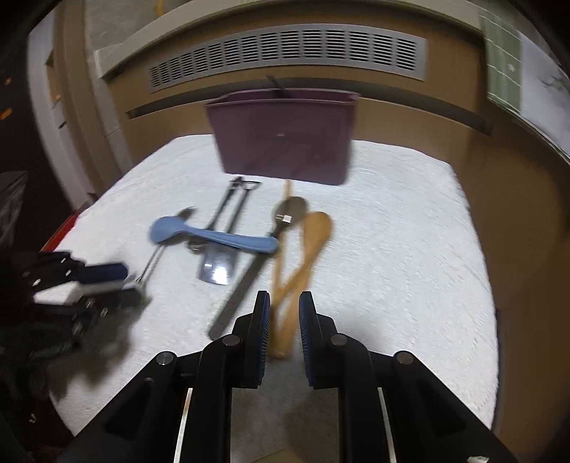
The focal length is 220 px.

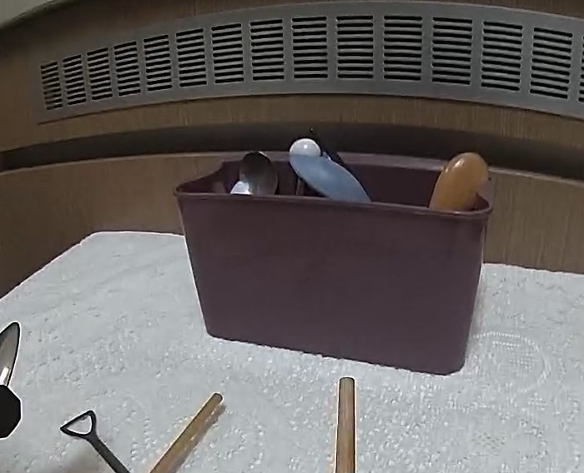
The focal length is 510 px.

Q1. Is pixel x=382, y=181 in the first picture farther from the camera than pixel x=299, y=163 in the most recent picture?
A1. no

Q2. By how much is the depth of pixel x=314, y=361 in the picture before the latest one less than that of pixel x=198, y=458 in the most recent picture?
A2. 16.9 centimetres

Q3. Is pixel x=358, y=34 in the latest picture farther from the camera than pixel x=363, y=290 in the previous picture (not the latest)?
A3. yes

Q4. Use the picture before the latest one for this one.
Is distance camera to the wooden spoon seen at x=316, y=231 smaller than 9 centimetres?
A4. no

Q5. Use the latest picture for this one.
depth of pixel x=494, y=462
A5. 21.7 centimetres

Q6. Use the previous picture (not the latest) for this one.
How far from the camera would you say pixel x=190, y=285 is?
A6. 16.9 centimetres

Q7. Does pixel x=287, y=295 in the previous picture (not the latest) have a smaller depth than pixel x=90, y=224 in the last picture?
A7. yes

